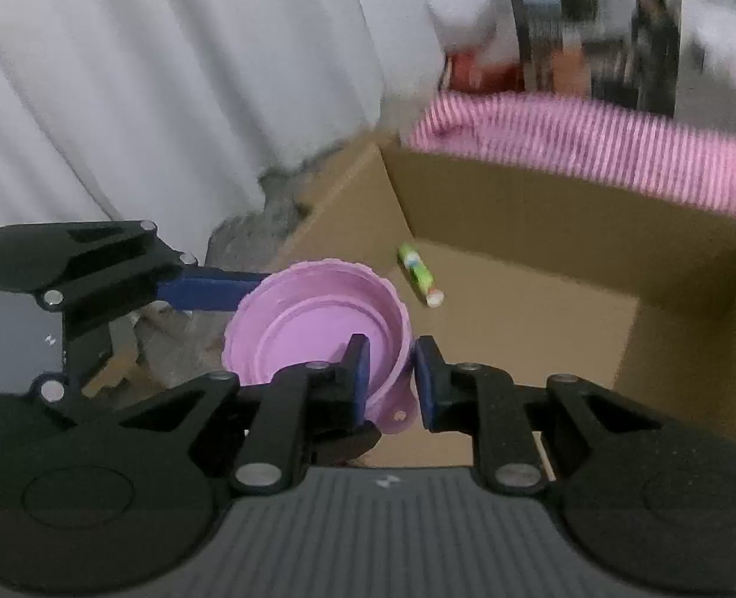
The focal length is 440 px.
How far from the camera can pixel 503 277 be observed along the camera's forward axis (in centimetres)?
38.0

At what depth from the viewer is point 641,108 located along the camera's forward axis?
3.031ft

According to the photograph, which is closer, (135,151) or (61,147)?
(61,147)

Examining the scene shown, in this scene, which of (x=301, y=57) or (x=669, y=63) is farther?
(x=301, y=57)

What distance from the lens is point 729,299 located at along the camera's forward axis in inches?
9.85

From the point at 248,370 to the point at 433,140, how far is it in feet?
1.450

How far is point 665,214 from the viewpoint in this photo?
24.3 centimetres

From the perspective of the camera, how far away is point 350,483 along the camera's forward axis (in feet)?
0.197

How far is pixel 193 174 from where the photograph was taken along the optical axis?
1103 millimetres

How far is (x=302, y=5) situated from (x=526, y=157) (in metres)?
0.990

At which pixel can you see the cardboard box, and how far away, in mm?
(530,305), 359 mm

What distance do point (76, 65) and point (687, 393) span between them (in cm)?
117.6

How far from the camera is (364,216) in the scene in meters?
0.352

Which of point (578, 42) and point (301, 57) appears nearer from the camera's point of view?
point (578, 42)

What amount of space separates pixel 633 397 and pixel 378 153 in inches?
11.21

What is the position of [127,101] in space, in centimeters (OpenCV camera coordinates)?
(-58.9, -45.3, 87.4)

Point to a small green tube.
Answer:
(418, 281)

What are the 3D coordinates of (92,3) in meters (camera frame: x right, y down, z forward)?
(-0.644, -0.641, 0.690)

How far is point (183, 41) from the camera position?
35.49 inches
